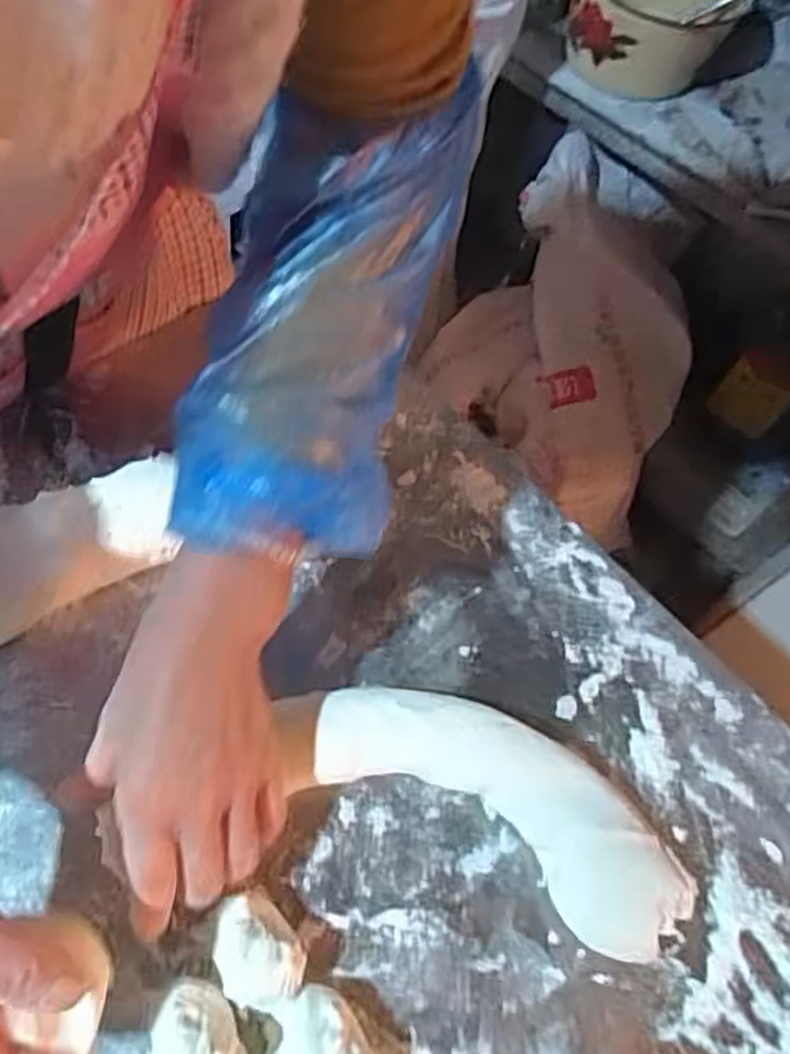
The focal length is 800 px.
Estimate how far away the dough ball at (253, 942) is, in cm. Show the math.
Endpoints: (259, 887), (259, 1011)
Real size ~ 6.0 cm
Size in pixels = 1011 - 887 = 124 px
Depth = focal length * real size / size in pixels = 800 * 6.0 / 124 = 38.7 cm
